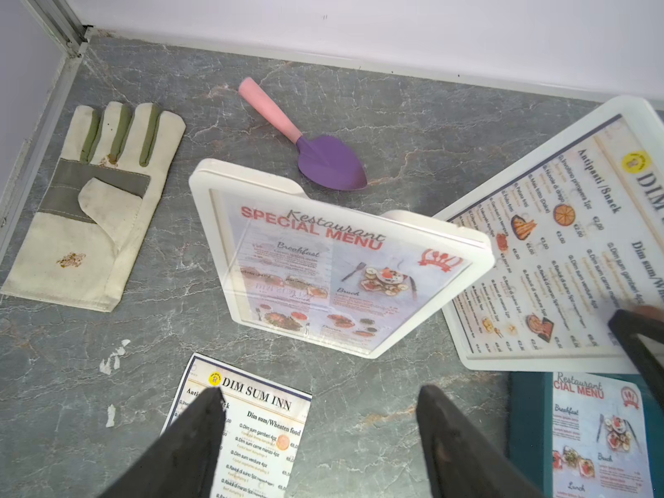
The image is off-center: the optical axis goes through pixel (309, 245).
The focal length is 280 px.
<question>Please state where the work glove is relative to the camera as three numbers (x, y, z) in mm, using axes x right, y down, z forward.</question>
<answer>[-283, 11, 333]</answer>
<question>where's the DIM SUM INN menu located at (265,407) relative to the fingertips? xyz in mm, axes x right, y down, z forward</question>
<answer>[-53, 115, 209]</answer>
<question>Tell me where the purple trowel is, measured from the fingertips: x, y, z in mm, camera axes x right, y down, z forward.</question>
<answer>[20, -156, 290]</answer>
